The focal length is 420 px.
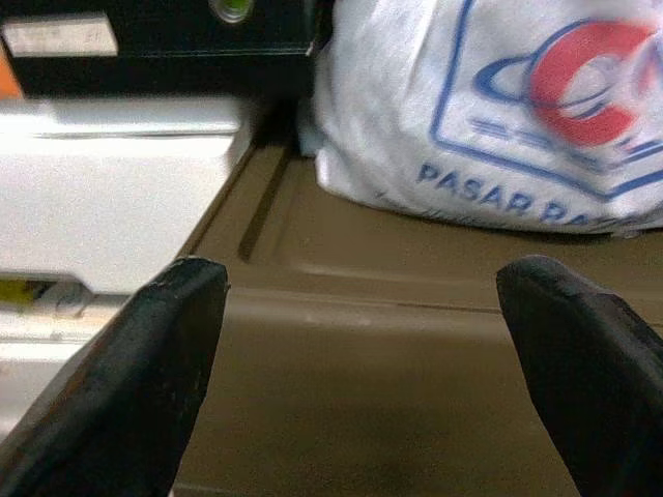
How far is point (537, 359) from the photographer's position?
8.6 centimetres

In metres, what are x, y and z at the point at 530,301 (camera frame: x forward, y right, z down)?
(0.088, 0.042, 0.012)

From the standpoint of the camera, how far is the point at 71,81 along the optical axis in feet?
0.89

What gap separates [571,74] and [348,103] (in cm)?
13.0

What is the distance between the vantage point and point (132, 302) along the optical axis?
0.07m

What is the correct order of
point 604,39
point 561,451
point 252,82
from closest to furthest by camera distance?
point 561,451
point 604,39
point 252,82

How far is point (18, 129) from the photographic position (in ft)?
0.99

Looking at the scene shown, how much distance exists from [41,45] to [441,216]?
272 mm

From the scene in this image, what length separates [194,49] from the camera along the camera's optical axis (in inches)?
10.08

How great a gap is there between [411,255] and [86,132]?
245 millimetres

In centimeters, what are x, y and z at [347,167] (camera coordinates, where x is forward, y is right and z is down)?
(30.6, 1.1, -5.6)

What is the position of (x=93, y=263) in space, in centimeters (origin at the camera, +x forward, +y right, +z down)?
(35.2, -20.1, 1.7)

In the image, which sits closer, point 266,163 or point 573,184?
point 573,184

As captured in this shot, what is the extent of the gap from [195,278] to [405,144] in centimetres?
20.7

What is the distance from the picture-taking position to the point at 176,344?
6.9 centimetres

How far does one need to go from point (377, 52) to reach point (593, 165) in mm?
139

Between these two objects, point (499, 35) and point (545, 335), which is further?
point (499, 35)

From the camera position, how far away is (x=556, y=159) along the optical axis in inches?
9.12

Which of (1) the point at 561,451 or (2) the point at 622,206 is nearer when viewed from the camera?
(1) the point at 561,451

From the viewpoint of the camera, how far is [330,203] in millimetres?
307

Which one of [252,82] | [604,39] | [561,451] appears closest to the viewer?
[561,451]

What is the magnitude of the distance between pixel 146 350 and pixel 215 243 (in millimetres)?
154

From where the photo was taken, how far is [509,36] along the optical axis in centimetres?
21.9
